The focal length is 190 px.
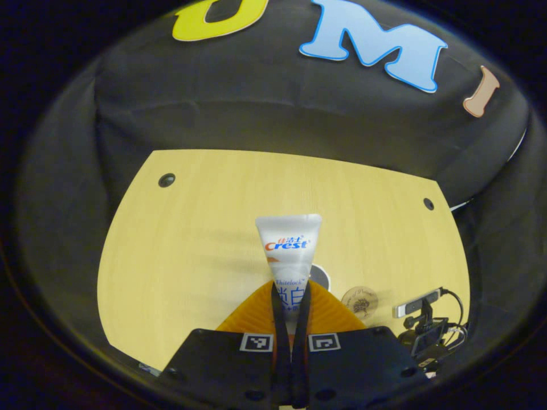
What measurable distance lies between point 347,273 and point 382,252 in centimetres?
11.9

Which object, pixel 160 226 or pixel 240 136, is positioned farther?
pixel 240 136

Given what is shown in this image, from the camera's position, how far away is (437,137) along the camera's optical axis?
0.400 meters

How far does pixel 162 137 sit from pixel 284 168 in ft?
1.712

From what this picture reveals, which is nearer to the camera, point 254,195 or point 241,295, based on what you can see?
point 241,295

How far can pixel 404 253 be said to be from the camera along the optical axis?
38.5 centimetres

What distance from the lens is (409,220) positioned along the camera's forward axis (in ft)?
1.479

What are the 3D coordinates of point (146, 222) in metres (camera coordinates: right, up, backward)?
(-0.362, -0.053, -0.422)

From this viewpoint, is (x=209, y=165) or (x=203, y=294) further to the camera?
(x=209, y=165)

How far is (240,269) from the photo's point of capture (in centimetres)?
36.6

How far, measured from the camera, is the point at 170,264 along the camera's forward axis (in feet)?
1.181

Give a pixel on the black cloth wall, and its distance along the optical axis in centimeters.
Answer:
(268,119), 50.2 centimeters

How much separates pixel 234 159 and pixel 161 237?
353mm

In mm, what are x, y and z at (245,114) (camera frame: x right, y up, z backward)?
(-92, 316, -497)

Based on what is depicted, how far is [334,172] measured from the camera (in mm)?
553

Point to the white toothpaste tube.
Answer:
(289, 250)

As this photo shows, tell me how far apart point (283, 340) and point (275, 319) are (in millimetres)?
22

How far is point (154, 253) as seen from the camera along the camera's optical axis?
371mm

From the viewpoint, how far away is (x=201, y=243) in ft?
1.308
